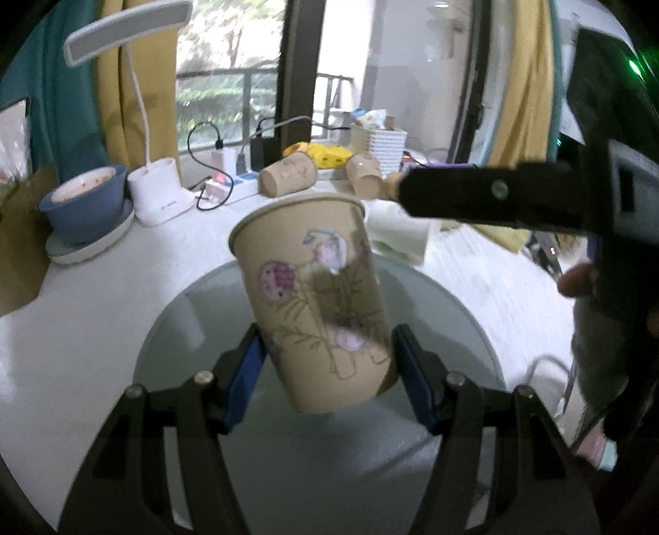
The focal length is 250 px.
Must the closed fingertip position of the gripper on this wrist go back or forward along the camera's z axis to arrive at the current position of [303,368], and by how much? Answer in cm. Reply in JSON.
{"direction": "back", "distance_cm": 4.1}

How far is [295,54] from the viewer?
1.307ft

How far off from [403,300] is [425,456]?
15.2cm

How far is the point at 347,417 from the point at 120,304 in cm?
23.8

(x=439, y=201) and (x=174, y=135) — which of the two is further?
(x=174, y=135)

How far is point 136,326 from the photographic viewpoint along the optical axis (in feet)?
0.586

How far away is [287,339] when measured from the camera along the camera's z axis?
0.092m

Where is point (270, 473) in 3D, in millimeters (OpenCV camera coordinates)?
(-34, 126, 111)

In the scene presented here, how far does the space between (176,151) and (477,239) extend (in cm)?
54.3

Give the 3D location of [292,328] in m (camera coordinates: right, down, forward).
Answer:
(-0.013, 0.023, 0.092)

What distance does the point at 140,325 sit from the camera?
18.1 centimetres

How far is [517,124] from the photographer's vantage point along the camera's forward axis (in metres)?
0.710

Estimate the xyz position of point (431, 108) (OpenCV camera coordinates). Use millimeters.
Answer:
(410, -620, 794)

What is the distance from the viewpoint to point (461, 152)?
952 mm

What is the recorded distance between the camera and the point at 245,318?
0.208 metres

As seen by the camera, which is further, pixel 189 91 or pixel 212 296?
pixel 189 91

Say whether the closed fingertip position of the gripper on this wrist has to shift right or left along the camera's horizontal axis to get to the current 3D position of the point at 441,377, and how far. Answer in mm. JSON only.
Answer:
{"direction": "right", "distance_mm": 40}

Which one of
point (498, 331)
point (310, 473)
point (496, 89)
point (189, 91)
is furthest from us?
point (496, 89)

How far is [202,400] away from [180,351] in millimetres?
135

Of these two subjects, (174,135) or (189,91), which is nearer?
(174,135)

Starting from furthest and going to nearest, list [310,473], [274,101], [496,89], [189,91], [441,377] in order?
1. [496,89]
2. [274,101]
3. [189,91]
4. [310,473]
5. [441,377]

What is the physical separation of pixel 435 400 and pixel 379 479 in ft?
0.336

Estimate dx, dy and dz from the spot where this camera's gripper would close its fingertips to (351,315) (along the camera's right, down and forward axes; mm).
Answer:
(9, -16, -39)

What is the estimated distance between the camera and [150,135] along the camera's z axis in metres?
0.294

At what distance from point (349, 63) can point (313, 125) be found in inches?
8.79

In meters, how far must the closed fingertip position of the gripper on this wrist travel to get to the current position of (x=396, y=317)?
0.115

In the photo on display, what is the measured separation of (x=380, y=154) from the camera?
49.1 cm
